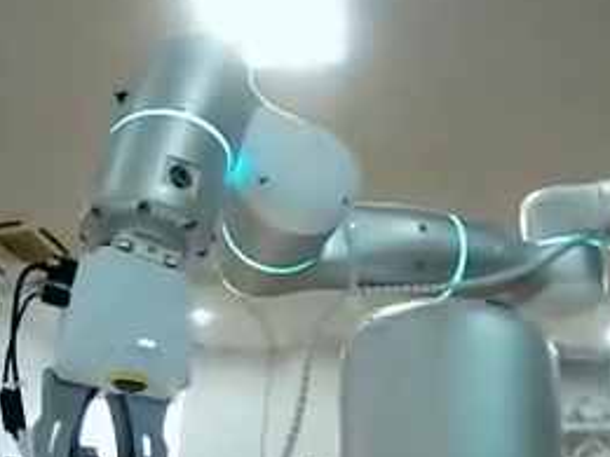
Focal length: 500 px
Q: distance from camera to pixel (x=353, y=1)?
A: Close to 1909 mm.
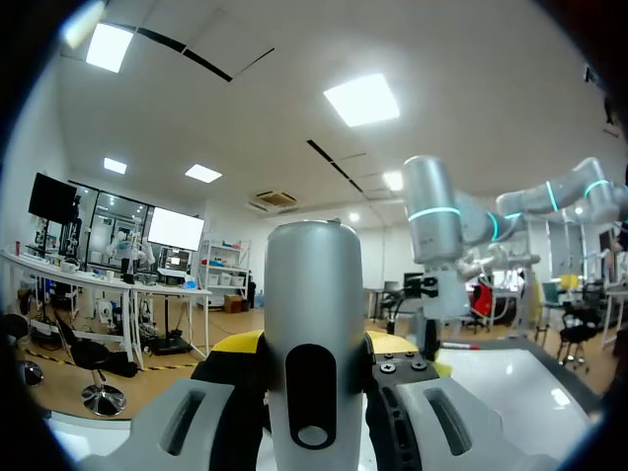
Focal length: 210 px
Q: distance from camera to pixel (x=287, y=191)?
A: Close to 4072 mm.
